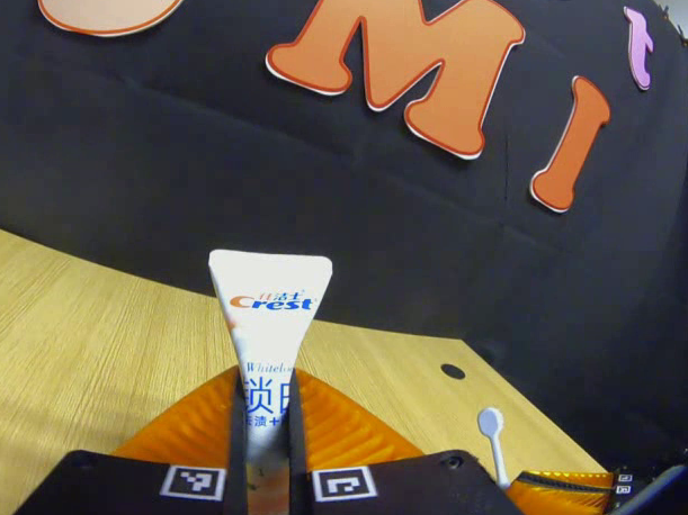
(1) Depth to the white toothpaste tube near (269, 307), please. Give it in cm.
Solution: Roughly 14 cm
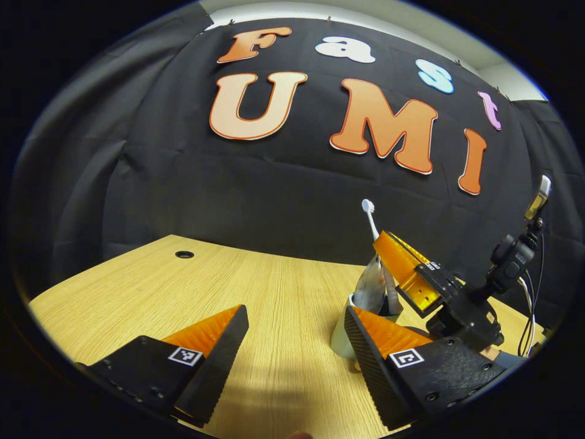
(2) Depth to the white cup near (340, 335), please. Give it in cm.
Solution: Roughly 22 cm
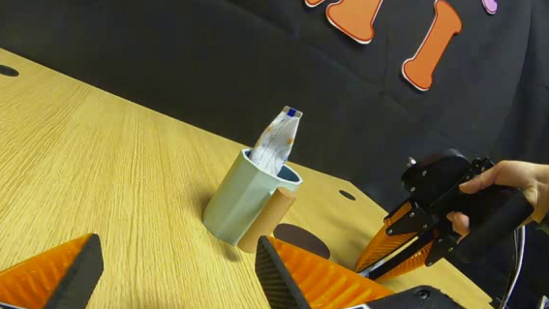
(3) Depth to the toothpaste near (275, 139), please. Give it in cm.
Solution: Roughly 36 cm
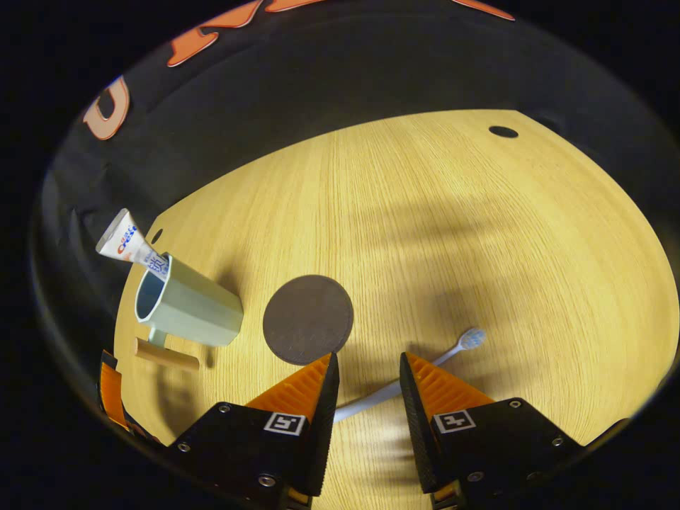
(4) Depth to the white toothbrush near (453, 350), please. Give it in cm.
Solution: Roughly 14 cm
